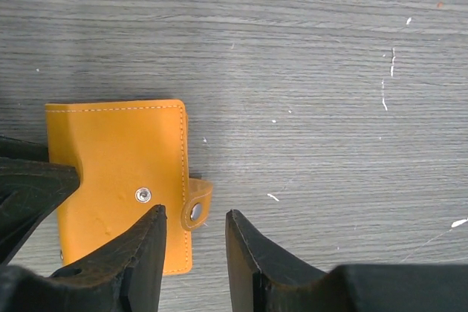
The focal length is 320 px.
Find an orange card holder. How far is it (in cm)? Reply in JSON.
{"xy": [119, 140], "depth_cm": 17.2}
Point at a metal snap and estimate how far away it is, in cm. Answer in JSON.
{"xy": [143, 195], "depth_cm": 18.1}
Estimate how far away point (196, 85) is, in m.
0.19
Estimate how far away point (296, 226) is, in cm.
22.7
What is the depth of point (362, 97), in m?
0.21
